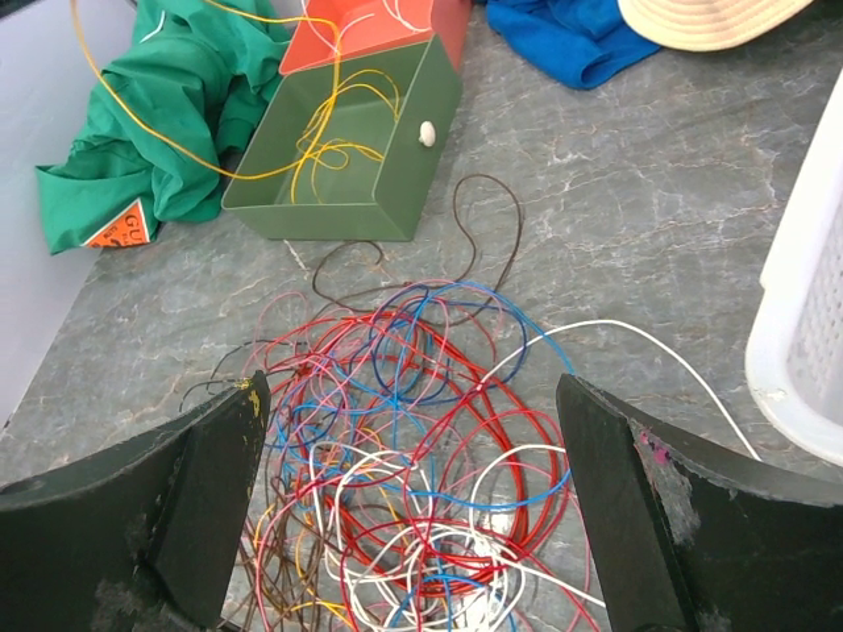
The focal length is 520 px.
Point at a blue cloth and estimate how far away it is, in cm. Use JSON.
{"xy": [581, 40], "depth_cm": 45.0}
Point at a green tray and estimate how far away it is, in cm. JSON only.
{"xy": [340, 213], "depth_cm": 44.1}
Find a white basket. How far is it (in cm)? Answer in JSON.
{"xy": [794, 349], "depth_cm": 20.7}
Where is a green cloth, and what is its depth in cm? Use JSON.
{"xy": [200, 82], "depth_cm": 57.5}
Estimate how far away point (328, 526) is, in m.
0.365
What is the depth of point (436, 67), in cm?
46.7
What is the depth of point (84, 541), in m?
0.067
